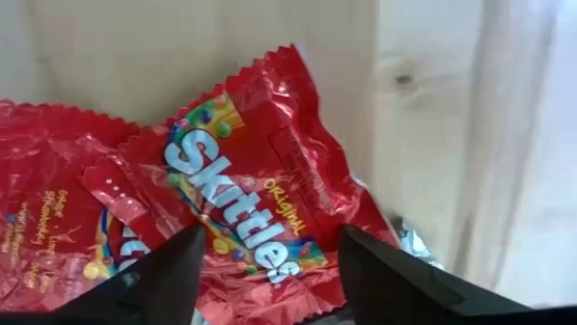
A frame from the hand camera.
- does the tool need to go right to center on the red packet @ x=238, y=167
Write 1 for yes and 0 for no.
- 0
